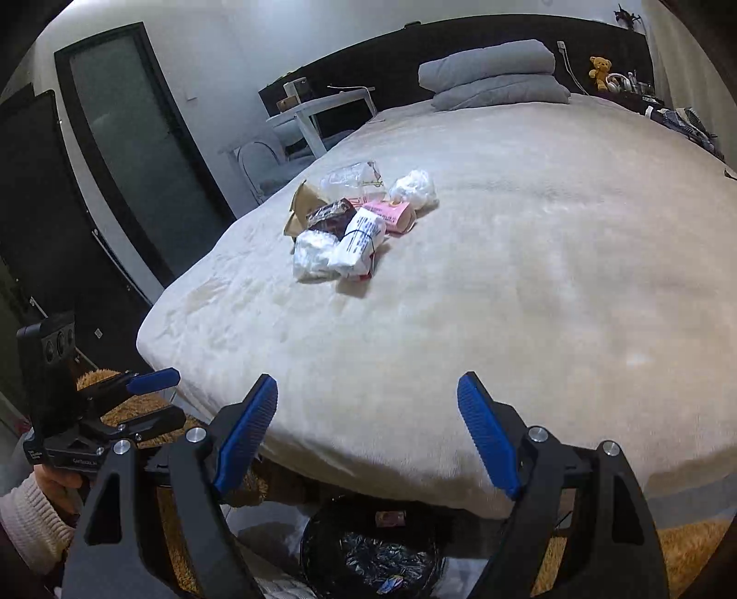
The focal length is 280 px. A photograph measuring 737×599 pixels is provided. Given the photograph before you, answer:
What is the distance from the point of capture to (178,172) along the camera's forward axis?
128.6 cm

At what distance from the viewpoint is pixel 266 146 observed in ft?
5.023

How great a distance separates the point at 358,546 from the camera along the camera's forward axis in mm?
428

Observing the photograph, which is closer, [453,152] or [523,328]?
[523,328]

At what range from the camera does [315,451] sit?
20.3 cm

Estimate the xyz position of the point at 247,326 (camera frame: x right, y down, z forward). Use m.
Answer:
(-0.129, 0.022, 0.289)

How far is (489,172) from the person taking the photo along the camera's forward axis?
0.352 meters

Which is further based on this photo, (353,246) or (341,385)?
(353,246)

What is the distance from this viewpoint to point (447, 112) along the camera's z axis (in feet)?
3.064

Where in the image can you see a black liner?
(368, 553)

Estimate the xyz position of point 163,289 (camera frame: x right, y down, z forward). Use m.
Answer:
(-1.128, -0.093, 1.283)

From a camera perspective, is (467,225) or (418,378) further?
(467,225)

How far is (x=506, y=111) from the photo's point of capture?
70.5 cm

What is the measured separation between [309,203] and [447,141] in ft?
1.377

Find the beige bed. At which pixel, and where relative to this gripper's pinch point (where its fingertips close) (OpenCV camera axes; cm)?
(529,276), offset (13.4, -6.1, 7.4)

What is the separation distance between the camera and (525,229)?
0.792 feet

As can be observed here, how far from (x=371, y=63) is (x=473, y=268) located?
6.556 feet

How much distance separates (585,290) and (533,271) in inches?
1.93

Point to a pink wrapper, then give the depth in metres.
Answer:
(392, 214), 0.306 metres

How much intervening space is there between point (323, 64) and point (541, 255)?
2184 mm
